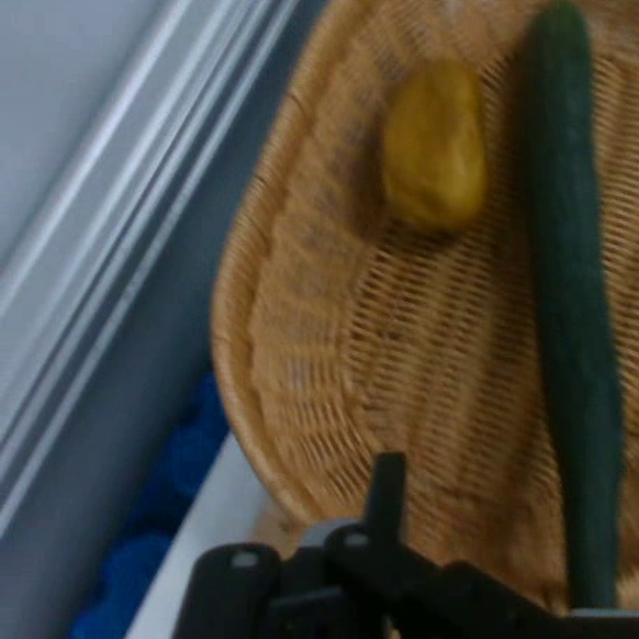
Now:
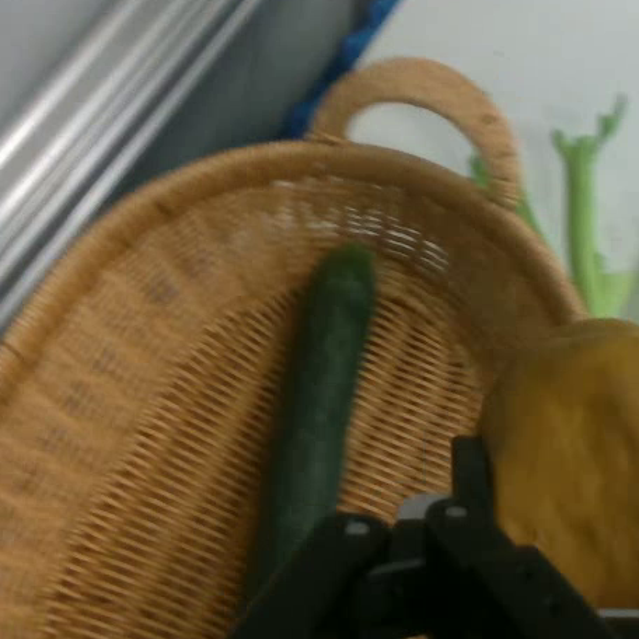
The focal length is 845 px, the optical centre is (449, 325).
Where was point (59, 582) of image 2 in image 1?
[354, 323]
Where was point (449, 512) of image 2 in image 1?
on the gripper
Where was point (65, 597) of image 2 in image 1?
[361, 335]
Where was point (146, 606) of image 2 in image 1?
[434, 334]
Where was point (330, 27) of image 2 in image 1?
out of view
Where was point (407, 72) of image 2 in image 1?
out of view
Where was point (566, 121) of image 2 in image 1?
out of view
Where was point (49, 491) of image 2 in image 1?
[331, 247]
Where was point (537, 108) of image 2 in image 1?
out of view
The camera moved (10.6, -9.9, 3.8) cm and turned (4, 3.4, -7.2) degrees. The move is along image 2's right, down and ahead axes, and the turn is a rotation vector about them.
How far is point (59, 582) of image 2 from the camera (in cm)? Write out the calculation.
Same point in image 1: (354, 323)
Lens distortion: small
Corrected for the turn = (354, 323) rotated by (-4, -3.4, 7.2) degrees = (300, 367)
Disparity in x = 300 − 59 = 241 px
Pixels from centre = 300 − 449 = -149 px
Depth = (focal length × move right − pixels from centre × move ahead) ÷ disparity = (845 × 10.6 − (-149) × 3.8) ÷ 241 = (8957 − (-566.2)) ÷ 241 = 9523.2 ÷ 241 = 39.5 cm
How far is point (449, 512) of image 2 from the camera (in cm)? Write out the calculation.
Same point in image 1: it moves with the camera, so can't triangulate
Depth by eye ≈ 13.6 cm
